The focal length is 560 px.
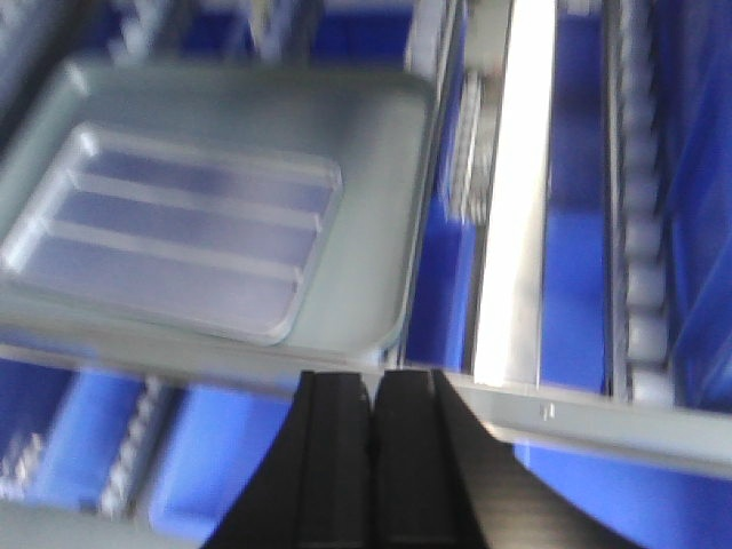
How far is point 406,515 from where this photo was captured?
7.5cm

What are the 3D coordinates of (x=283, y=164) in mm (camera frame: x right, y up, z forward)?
(-65, 71, 441)

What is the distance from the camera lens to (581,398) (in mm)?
321

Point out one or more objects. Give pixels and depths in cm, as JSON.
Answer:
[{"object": "bar", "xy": [641, 429], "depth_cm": 32.2}, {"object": "silver tray", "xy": [172, 229], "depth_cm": 42.6}]

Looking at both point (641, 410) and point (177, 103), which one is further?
point (177, 103)

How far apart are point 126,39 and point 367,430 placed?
638mm

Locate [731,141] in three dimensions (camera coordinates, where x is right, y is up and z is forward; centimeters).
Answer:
(19.1, 6.0, 29.7)

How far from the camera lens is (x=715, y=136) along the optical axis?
31.3 centimetres

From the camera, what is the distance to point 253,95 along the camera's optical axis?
1.579 ft

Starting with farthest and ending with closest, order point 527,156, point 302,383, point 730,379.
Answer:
1. point 527,156
2. point 730,379
3. point 302,383

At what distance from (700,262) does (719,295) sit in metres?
0.042

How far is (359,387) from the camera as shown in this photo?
10.4 cm

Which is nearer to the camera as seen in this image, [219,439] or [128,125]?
[128,125]

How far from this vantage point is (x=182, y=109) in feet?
1.605

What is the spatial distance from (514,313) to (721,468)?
139 millimetres

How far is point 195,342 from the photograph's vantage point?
1.201 ft

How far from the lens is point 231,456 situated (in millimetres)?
792

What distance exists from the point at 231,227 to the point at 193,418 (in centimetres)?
46.0
